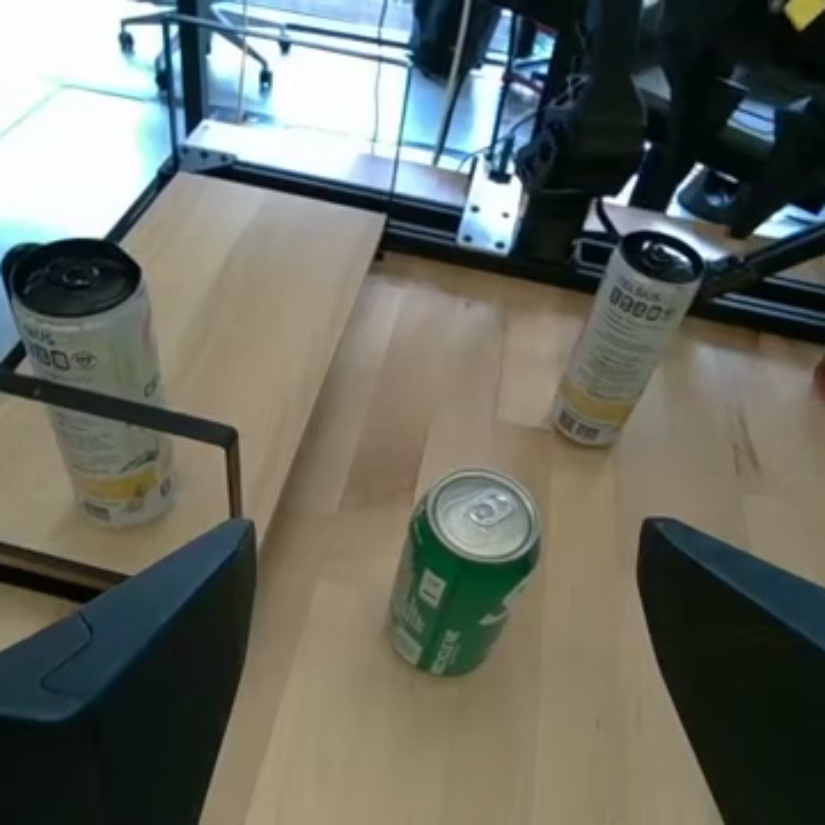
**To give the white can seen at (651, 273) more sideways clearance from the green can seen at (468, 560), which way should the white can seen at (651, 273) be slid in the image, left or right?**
right

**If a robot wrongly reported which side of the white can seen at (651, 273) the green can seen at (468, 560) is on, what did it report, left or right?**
right

